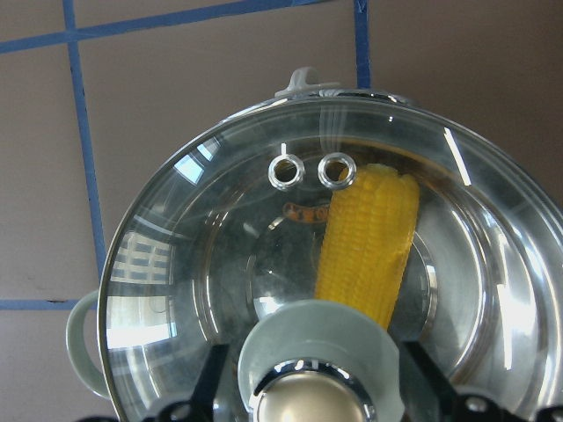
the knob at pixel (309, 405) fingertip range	2 centimetres
